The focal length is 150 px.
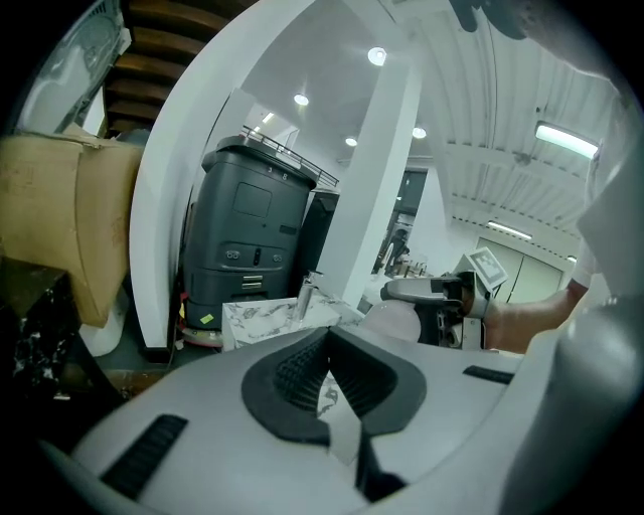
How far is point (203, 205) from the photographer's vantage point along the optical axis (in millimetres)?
518

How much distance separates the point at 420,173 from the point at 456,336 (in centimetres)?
705.2

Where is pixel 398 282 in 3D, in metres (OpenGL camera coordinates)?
(0.102, -0.036, -0.198)

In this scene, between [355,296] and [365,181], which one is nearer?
[365,181]

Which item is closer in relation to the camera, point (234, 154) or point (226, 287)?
point (234, 154)

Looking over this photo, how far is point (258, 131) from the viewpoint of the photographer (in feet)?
13.608

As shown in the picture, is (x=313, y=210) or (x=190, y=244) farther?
(x=313, y=210)

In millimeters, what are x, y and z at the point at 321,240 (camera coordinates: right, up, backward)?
(-28, 113, -1082)

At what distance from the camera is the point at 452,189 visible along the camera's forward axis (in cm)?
265.9

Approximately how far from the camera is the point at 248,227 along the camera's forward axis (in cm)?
62.7

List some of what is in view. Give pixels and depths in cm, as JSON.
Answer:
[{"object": "dark grey machine", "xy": [251, 240], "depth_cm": 65.6}]

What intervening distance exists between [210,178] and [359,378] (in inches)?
30.06

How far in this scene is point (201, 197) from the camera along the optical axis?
1.697ft

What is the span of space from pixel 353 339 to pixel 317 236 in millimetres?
1039

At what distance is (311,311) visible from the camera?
0.556 meters

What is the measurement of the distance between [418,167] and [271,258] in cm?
661.4

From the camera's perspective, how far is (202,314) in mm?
587

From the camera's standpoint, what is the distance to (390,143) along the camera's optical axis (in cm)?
62.7
